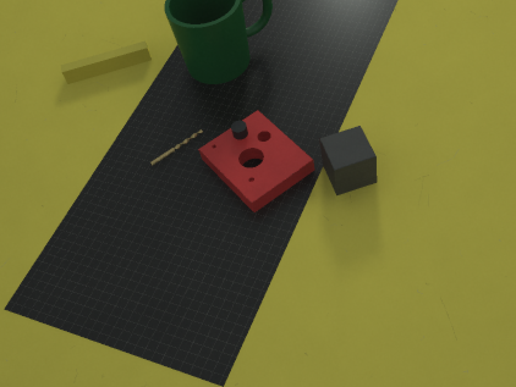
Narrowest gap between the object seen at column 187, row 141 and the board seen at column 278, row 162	2.7 cm
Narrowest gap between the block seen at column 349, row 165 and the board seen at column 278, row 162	0.9 cm
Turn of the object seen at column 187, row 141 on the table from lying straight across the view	37 deg
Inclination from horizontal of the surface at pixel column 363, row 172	90 deg
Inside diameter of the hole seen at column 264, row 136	1.3 cm
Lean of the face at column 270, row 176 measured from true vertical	90 deg
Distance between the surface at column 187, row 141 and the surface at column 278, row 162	10.6 cm
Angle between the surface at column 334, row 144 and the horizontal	0 deg
